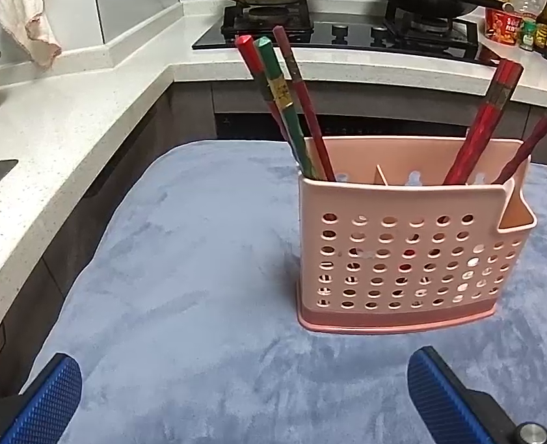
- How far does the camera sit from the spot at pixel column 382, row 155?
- Somewhere near 11.2 inches.
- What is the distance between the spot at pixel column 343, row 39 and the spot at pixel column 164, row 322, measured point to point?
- approx 30.1 inches
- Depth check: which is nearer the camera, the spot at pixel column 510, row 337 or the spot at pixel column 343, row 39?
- The spot at pixel column 510, row 337 is in front.
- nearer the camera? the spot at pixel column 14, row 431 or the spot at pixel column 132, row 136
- Closer: the spot at pixel column 14, row 431
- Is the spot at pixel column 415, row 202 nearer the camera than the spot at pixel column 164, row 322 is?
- Yep.
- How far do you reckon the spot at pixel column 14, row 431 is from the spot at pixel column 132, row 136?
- Somewhere around 23.7 inches.
